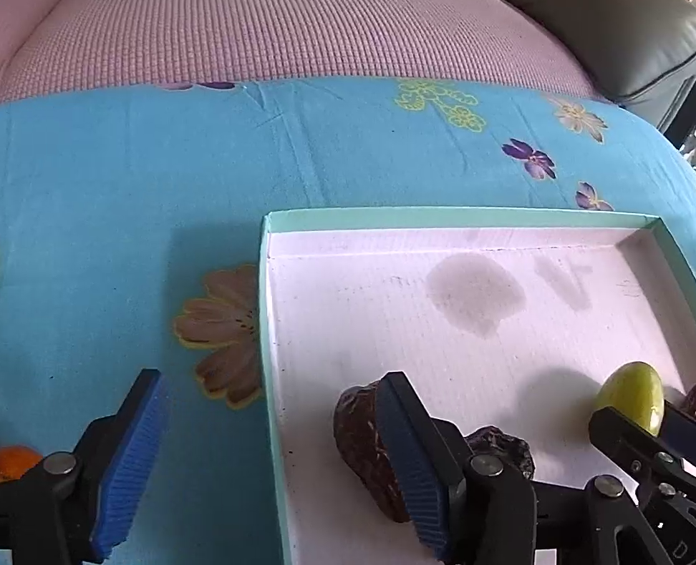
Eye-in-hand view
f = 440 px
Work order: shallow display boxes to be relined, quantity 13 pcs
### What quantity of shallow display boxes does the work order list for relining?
13 pcs

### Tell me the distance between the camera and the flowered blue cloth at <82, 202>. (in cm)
Looks like 20.8 centimetres.

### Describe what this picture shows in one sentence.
A black gripper with blue pads reaches over a shallow white box with a pale green rim, which holds dark wrinkled items and a smooth green one on a flowered blue cloth.

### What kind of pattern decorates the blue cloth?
The blue cloth is decorated with scattered flowers.

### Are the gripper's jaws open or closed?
Open

